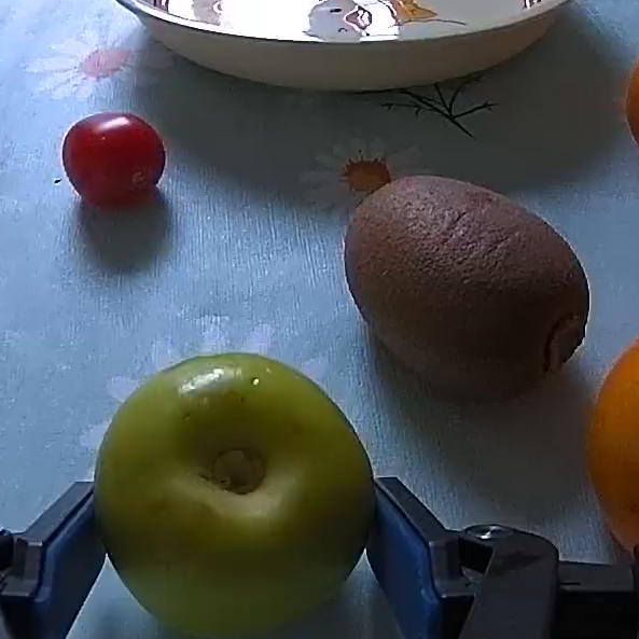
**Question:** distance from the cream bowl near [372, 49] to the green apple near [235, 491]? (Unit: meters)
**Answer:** I'd say 0.16 meters.

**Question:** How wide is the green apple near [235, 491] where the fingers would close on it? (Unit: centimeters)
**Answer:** The green apple near [235, 491]: about 4 centimeters.

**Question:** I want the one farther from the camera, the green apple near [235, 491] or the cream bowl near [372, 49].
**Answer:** The cream bowl is more distant.

